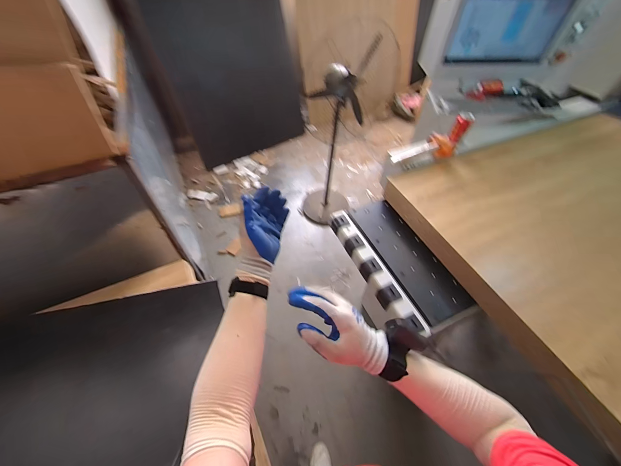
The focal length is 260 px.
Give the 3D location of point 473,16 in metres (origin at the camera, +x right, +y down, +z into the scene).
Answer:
(0.716, -0.948, 1.157)

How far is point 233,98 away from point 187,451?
8.961 feet

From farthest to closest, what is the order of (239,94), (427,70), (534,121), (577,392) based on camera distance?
(239,94)
(427,70)
(534,121)
(577,392)

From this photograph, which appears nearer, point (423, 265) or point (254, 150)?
point (423, 265)

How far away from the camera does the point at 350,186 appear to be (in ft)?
8.276

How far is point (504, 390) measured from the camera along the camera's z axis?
56.00 inches

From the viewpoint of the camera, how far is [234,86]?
2448mm

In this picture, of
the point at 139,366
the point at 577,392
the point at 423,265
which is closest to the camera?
the point at 577,392

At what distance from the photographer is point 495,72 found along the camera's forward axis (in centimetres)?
130.9

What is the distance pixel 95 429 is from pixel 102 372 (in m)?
0.184

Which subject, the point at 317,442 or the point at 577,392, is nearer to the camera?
the point at 577,392

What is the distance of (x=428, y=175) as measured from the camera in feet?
3.521

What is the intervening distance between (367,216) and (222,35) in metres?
2.206

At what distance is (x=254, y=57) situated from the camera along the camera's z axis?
2405 mm

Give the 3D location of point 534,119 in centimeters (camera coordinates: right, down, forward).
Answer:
(104.4, -53.0, 123.2)

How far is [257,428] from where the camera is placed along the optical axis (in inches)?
48.06

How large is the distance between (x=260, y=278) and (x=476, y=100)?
1450 mm

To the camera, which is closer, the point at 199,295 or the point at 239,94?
the point at 199,295

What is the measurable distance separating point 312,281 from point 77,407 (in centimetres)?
133.0

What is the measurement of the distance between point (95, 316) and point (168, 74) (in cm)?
213.4

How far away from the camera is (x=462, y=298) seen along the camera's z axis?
2.728 feet

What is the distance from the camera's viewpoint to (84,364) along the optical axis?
1.015m

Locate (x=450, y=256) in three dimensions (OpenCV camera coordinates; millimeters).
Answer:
(457, 77, 861)
